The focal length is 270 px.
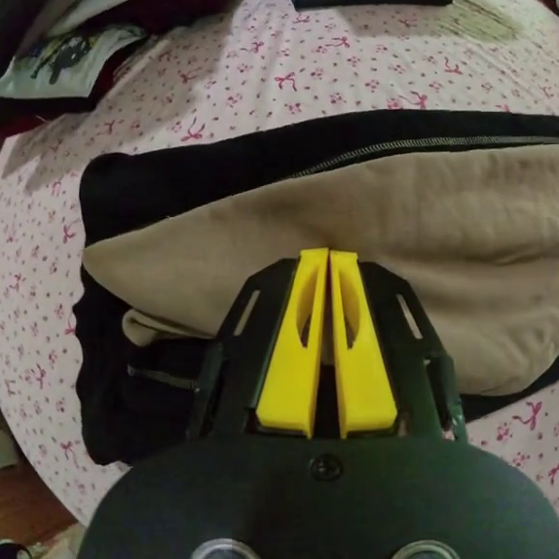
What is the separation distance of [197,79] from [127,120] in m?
0.116

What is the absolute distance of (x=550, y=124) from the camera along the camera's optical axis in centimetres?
18.1

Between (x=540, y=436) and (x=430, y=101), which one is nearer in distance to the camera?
(x=540, y=436)

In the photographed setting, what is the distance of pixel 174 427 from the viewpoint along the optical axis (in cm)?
22.0

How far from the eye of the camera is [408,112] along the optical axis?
0.213 metres

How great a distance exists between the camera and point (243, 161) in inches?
9.19

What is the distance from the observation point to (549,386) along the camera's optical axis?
0.173m

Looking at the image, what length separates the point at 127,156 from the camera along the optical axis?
264 mm

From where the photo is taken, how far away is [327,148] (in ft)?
0.712

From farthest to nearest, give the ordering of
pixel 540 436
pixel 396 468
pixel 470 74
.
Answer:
1. pixel 470 74
2. pixel 540 436
3. pixel 396 468

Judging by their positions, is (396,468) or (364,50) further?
(364,50)

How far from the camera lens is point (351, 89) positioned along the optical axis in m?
0.268

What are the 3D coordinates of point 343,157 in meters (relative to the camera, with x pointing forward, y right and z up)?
(0.211, 0.052, 0.103)

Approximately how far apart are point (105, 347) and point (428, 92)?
18.28 inches

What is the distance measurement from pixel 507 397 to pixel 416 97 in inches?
13.39

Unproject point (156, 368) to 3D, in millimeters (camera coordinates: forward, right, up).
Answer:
(235, -114, -82)

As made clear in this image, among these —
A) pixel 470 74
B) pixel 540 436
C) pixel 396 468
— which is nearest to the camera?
pixel 396 468

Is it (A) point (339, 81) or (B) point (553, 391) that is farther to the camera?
(A) point (339, 81)

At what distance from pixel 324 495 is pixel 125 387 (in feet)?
0.849

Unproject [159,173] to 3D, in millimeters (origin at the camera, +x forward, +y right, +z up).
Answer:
(249, -123, 101)

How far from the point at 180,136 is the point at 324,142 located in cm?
18.6

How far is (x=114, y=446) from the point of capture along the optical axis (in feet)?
0.745

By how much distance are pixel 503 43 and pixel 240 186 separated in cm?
51.7
